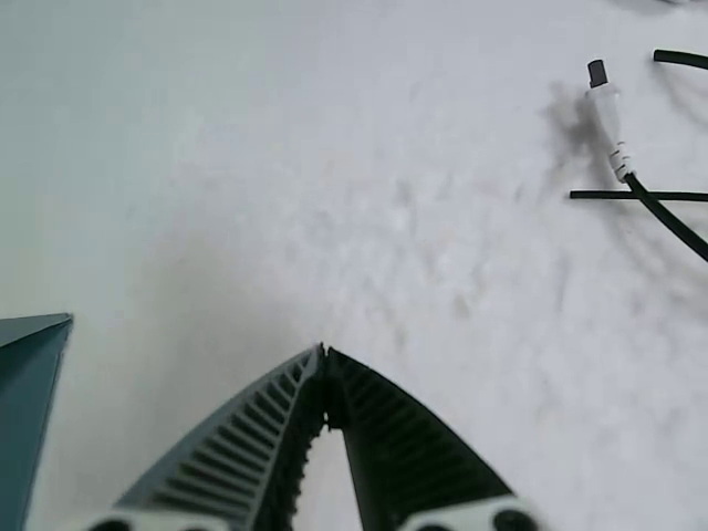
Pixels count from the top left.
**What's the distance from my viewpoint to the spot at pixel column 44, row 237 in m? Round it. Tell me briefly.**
It's about 0.23 m away.

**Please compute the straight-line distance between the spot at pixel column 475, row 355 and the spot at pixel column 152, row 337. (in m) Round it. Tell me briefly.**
Around 0.12 m, point to point.

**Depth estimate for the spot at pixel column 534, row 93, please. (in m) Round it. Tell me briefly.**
It's roughly 0.21 m from the lens.

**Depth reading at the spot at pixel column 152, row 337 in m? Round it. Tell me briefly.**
0.20 m, roughly.

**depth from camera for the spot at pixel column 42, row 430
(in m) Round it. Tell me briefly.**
Close to 0.19 m.

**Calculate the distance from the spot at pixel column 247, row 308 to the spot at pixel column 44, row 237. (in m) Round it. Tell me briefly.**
0.11 m

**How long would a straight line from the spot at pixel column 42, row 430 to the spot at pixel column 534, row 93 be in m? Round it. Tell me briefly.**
They're about 0.24 m apart.

